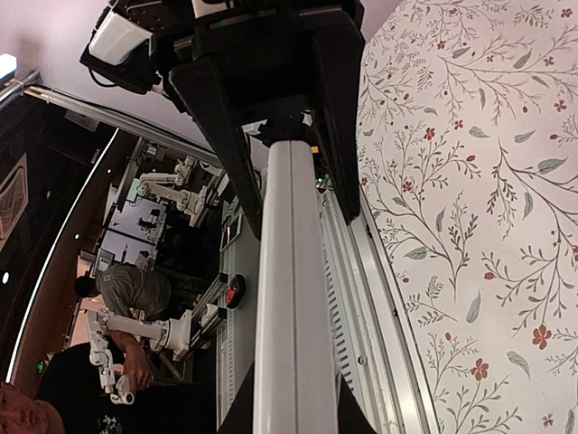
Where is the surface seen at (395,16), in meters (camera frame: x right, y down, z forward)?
(0.217, -0.414, 0.528)

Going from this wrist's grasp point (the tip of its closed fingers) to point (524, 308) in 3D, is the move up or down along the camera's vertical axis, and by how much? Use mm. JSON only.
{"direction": "down", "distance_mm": 26}

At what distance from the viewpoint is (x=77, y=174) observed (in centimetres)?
446.1

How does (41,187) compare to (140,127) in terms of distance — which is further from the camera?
(41,187)

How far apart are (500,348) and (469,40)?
39.0 cm

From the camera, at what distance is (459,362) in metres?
0.234

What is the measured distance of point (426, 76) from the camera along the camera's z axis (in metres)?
0.400

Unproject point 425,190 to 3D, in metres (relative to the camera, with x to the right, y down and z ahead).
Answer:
(0.162, -0.030, 0.347)

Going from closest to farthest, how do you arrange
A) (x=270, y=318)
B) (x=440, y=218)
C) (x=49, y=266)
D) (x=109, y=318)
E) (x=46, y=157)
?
(x=270, y=318)
(x=440, y=218)
(x=109, y=318)
(x=46, y=157)
(x=49, y=266)

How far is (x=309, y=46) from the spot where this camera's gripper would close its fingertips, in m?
0.130

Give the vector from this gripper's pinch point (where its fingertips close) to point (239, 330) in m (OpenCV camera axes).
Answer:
(-0.118, 0.210, 0.573)

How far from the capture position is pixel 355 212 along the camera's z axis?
12.4 cm

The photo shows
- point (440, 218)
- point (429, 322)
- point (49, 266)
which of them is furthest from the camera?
point (49, 266)

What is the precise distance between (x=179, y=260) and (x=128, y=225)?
96.1 centimetres

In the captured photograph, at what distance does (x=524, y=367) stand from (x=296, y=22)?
285 millimetres

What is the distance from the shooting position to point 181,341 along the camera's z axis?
0.916 meters

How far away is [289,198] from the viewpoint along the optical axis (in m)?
0.089

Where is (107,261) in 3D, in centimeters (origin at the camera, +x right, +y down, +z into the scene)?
(-216.9, 54.9, 319.2)

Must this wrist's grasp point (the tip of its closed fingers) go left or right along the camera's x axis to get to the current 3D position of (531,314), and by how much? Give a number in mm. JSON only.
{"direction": "right", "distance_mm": 197}

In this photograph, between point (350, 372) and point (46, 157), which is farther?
point (46, 157)

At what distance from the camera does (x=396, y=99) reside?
1.479 feet

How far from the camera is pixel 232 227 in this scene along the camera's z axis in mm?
935

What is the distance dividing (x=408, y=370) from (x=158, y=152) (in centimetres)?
97.3

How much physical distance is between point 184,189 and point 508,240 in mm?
1354

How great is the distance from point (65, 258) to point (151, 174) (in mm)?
4234

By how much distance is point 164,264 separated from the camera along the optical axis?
3.415 meters
